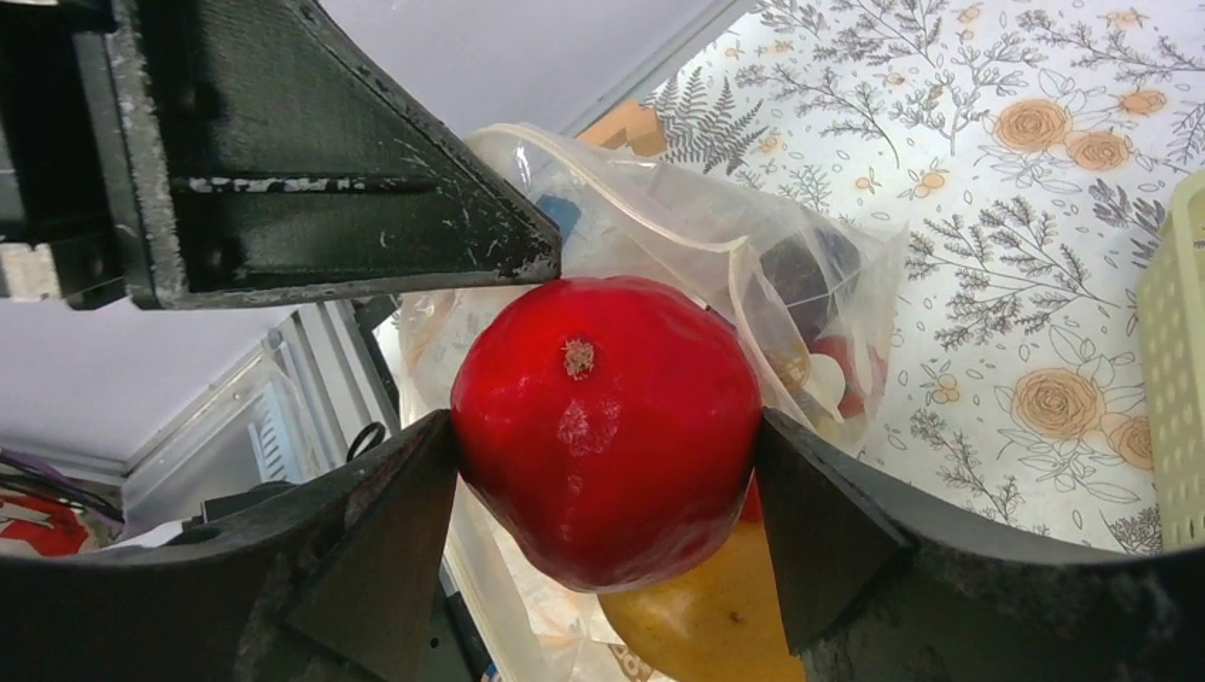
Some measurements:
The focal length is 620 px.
Question: Who's closer to the camera, the red fruit at pixel (608, 398) or the pale green basket at pixel (1173, 284)?
A. the red fruit B. the pale green basket
Answer: A. the red fruit

Question: Quick one: is the red fruit at pixel (608, 398) under 3 cm wide?
A. Yes B. No
Answer: B. No

